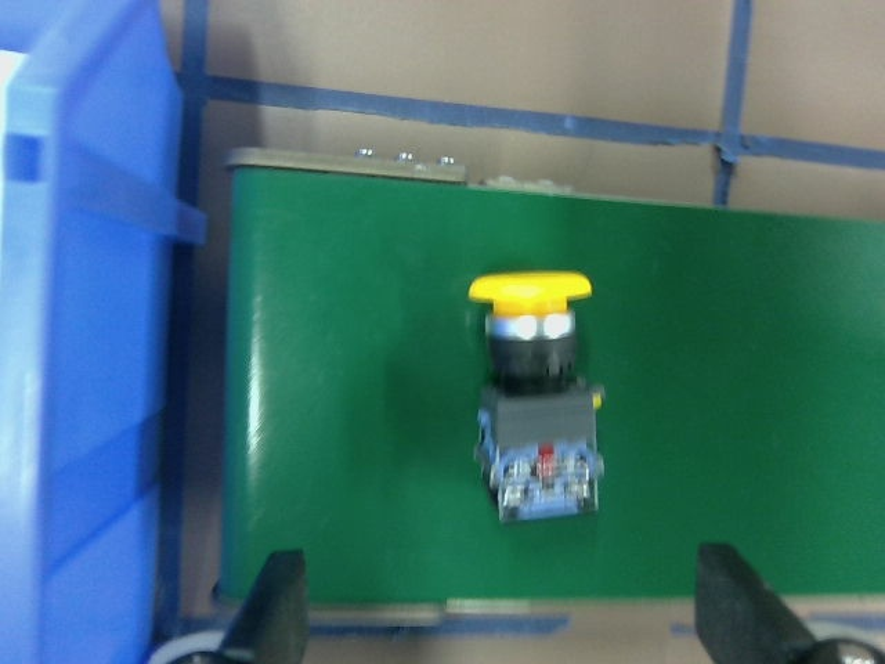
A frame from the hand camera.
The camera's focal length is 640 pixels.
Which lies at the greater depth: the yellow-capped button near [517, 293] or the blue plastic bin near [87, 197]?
the yellow-capped button
